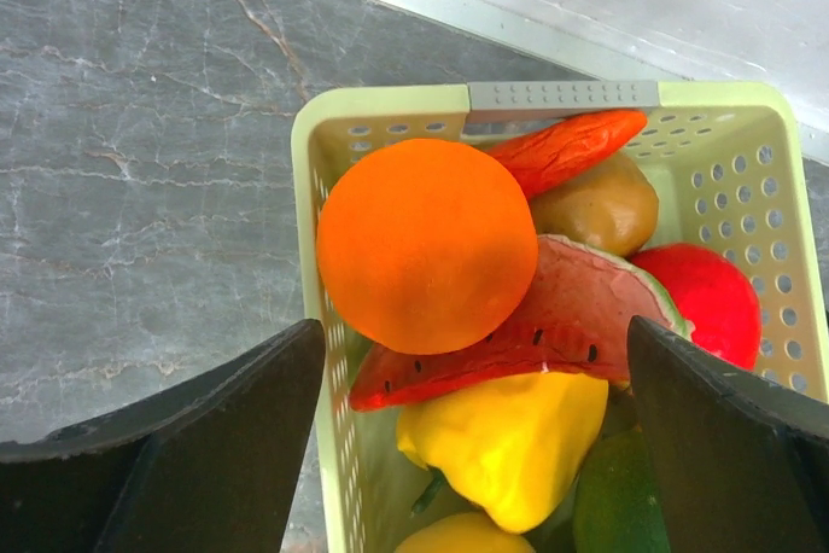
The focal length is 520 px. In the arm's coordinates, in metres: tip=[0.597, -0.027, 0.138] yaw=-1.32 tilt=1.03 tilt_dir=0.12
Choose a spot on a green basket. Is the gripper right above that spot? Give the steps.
Green basket: at (716, 149)
Spot straight below the gripper: (457, 331)
Offset right in the image ≈ 0.137 m
Offset up in the image ≈ 0.089 m
Image right, in the arm's axes = (cos(yaw), sin(yaw)) = (cos(-1.32), sin(-1.32)) = (0.248, -0.969)
Image up, in the arm's axes = (-sin(yaw), cos(yaw)) = (0.969, 0.248)
Move = offset right × image right + offset up × image up = 0.137 × (0.248, -0.969) + 0.089 × (0.969, 0.248) = (0.120, -0.111) m
Target = tip + move = (0.597, -0.027) + (0.120, -0.111) = (0.717, -0.138) m
Length of the move = √(0.120² + (-0.111)²) = 0.163 m
Lined up (within 0.02 m)? 0.163 ≥ 0.02, so no
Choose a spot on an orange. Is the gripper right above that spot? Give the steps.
Orange: at (425, 223)
Spot straight below the gripper: (457, 331)
Offset right in the image ≈ -0.012 m
Offset up in the image ≈ 0.034 m
Image right, in the arm's axes = (cos(yaw), sin(yaw)) = (cos(-1.32), sin(-1.32)) = (0.248, -0.969)
Image up, in the arm's axes = (-sin(yaw), cos(yaw)) = (0.969, 0.248)
Move = offset right × image right + offset up × image up = -0.012 × (0.248, -0.969) + 0.034 × (0.969, 0.248) = (0.030, 0.020) m
Target = tip + move = (0.597, -0.027) + (0.030, 0.020) = (0.627, -0.007) m
Length of the move = √(0.030² + 0.020²) = 0.036 m
Lined up (within 0.02 m)? 0.036 ≥ 0.02, so no
